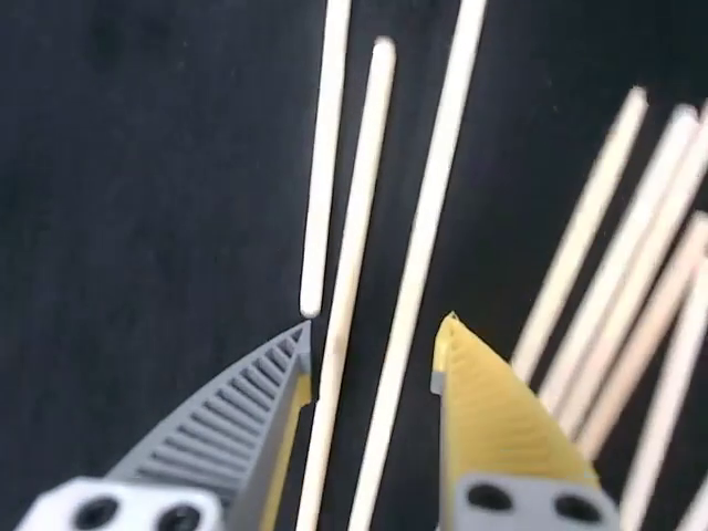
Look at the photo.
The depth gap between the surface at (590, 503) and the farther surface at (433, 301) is 6 cm.
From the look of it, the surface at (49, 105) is 13 cm from the camera.
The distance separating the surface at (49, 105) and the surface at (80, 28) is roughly 2 cm.
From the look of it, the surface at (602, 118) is 13 cm from the camera.
